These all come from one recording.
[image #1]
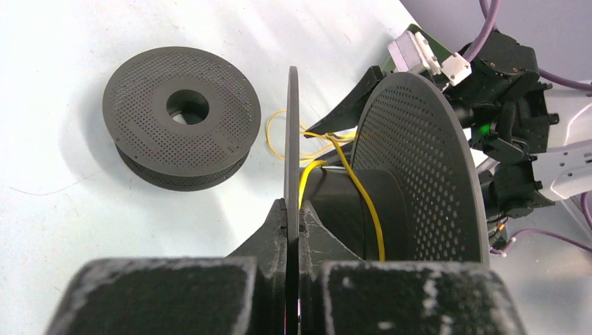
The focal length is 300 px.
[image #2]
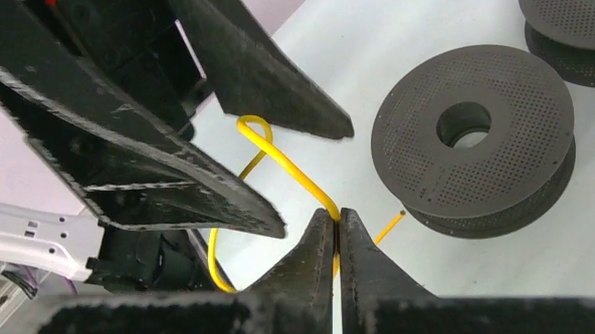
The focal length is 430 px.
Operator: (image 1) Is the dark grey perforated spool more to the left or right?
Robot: left
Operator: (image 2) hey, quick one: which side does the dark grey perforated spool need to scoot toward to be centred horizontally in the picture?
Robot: left
